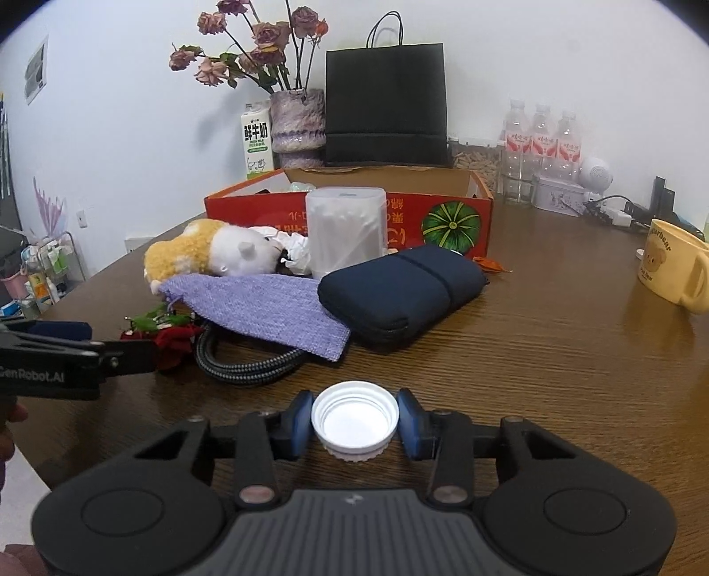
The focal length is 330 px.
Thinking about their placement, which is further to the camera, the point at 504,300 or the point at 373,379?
the point at 504,300

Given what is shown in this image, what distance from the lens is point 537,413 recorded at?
0.162 meters

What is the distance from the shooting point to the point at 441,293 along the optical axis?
0.721ft

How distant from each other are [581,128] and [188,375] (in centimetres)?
85.4

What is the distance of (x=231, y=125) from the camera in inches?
30.37

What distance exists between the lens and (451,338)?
0.224 meters

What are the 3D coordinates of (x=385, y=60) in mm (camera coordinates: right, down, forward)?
(61, -520, 507)

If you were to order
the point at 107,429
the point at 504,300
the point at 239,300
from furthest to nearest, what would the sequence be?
1. the point at 504,300
2. the point at 239,300
3. the point at 107,429

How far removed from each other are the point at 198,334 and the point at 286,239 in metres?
0.151

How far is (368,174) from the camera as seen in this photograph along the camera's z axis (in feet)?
1.668

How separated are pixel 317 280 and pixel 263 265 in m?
0.056

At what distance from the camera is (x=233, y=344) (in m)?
0.224

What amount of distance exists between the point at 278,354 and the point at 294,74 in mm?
677

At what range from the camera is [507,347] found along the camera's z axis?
212 mm

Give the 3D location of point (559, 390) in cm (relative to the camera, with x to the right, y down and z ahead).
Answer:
(12.7, 4.4, 17.4)

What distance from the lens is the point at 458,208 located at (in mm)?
293

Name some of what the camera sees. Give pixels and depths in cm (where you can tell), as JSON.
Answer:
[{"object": "white plastic bottle cap", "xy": [352, 420], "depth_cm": 12.5}, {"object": "navy soft case", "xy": [403, 292], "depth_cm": 21.0}, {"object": "braided dark cable", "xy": [250, 373]}, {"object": "brown wood-grain tabletop", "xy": [553, 363], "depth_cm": 19.4}]

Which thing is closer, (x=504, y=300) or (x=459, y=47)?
(x=504, y=300)
